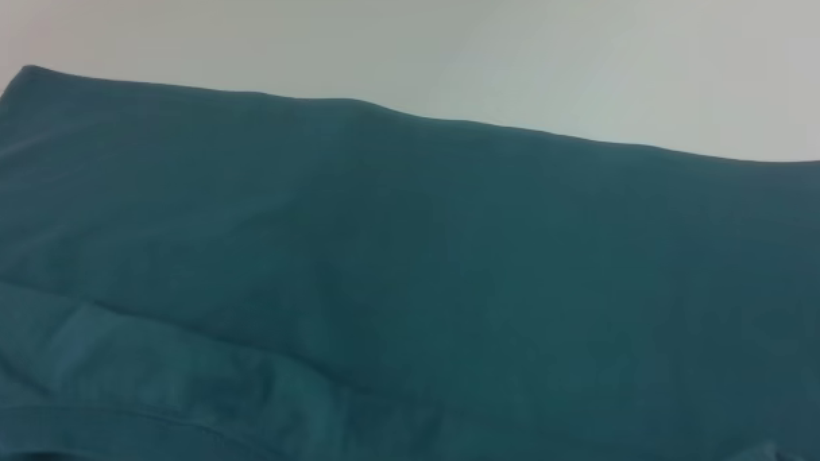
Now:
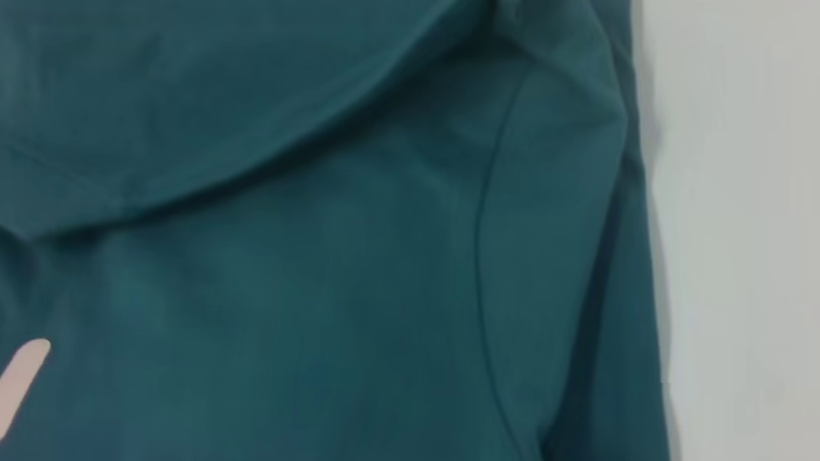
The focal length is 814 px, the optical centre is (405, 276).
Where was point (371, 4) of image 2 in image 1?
[627, 425]
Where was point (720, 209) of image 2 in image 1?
out of view
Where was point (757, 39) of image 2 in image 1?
out of view
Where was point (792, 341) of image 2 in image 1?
out of view
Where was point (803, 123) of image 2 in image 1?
out of view
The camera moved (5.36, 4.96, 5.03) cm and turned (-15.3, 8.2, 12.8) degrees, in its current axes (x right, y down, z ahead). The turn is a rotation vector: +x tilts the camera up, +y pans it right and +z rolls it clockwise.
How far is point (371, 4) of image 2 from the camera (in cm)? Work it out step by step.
Same point in image 1: (627, 425)
Lens distortion: small
Without the rotation = (627, 425) rotated by (15.3, -8.2, -12.8) degrees = (508, 168)
Parallax in y = 168 − 4 = 164 px
Pixels from centre = 168 − 276 = -108 px
Depth = (focal length × move down − pixels from centre × move ahead) ÷ parallax = (814 × 4.96 − (-108) × 5.03) ÷ 164 = (4037.44 − (-543.24)) ÷ 164 = 4580.68 ÷ 164 = 27.9 cm
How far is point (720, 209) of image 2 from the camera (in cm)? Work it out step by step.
Same point in image 1: out of view, so can't triangulate
Estimated depth ≈ 23.5 cm
